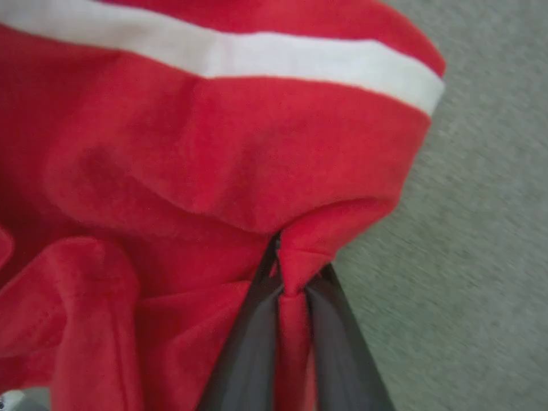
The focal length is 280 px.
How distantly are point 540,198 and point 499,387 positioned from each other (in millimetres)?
79

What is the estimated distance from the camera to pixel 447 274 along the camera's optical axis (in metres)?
0.104

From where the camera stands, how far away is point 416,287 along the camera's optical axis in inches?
4.10

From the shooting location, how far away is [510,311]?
0.104m

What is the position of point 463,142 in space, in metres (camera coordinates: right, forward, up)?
(0.072, 0.102, 0.024)

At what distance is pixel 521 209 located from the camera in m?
0.103

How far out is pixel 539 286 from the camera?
0.103m

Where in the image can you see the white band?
(273, 54)

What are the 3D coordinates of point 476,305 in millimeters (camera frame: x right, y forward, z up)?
(79, 104, -39)

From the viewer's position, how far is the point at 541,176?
103mm

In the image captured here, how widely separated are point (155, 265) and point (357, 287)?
7.2 cm

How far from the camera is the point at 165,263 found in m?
0.098

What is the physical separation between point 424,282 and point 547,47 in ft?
0.368

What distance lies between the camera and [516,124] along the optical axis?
4.05 inches

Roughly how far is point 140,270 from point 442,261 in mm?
109
